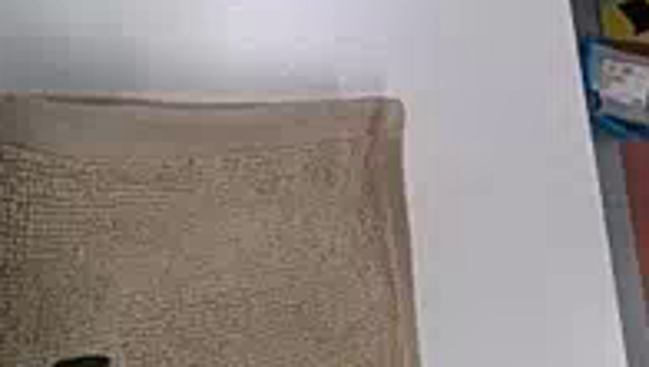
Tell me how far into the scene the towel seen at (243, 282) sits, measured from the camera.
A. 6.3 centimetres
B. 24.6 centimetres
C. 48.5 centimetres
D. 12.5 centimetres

B.

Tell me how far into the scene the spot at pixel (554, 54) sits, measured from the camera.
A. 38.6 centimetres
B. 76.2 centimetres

A.

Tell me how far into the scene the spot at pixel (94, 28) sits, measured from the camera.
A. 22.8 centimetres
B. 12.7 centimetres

A.

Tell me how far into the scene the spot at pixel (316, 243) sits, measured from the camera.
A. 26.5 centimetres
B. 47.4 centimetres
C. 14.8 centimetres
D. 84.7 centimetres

A.

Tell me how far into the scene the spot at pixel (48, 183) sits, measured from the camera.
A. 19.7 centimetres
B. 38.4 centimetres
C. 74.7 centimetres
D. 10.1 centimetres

A.

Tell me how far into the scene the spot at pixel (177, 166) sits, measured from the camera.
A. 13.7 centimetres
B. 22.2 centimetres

B.

